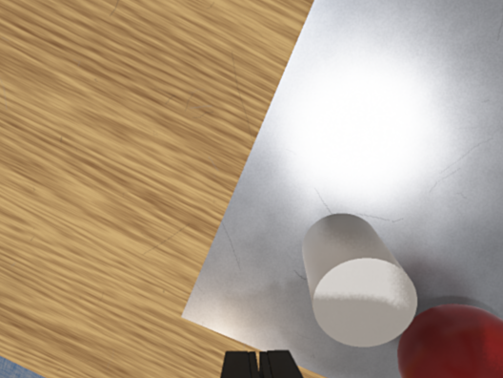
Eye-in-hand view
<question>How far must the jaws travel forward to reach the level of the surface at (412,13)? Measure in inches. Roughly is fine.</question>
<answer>3in.</answer>
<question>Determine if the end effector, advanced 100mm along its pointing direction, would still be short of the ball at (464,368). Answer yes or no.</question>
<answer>No.</answer>
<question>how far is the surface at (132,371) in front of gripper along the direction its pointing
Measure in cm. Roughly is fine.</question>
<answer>12cm.</answer>
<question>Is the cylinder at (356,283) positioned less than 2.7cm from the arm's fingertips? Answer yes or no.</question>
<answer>No.</answer>
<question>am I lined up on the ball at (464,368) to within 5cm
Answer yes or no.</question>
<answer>No.</answer>
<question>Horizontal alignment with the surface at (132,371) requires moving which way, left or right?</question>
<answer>Left.</answer>
